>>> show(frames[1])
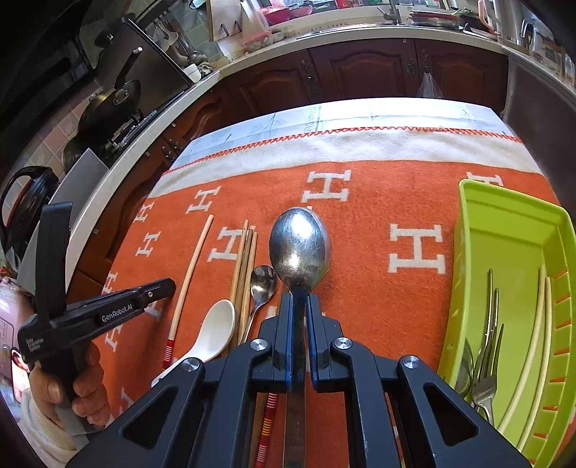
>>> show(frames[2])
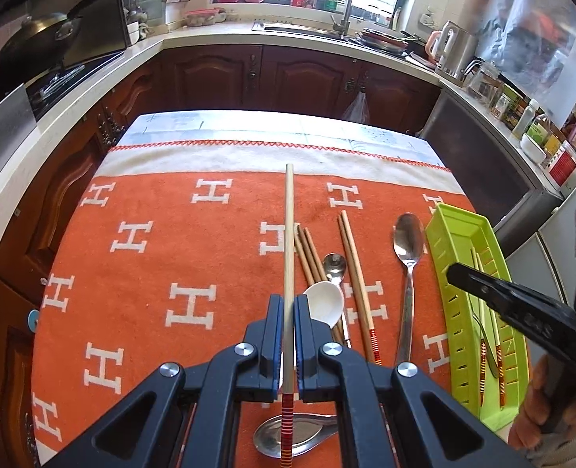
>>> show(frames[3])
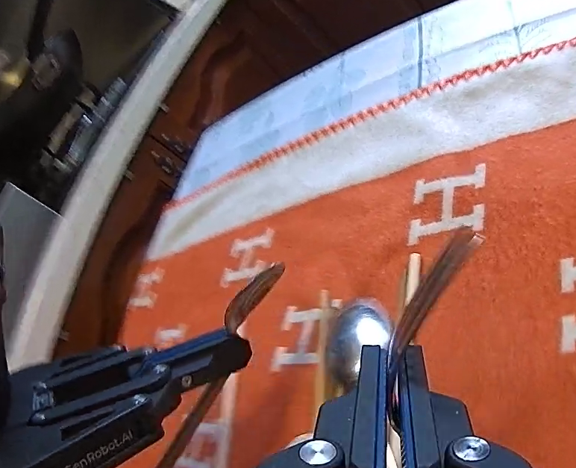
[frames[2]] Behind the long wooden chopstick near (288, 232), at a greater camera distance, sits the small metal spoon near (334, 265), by 10 cm.
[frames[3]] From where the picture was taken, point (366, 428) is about 9 cm away.
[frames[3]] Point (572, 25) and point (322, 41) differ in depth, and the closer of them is point (572, 25).
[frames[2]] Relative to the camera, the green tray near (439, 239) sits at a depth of 28 cm.
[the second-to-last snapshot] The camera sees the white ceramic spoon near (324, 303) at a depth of 22 cm.
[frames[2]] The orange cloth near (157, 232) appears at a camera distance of 25 cm.
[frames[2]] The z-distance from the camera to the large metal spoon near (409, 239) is 29 cm.
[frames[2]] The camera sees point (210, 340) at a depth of 20 cm.
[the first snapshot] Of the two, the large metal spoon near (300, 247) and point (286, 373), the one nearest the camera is point (286, 373).
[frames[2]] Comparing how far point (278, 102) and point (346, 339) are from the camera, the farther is point (278, 102).
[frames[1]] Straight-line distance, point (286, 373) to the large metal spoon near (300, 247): 8 cm.
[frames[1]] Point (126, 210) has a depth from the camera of 41 cm.
